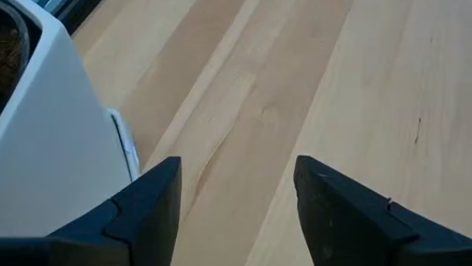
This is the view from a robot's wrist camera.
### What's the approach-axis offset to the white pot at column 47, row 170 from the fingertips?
1.2 in.

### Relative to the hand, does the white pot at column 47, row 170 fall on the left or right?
Left.

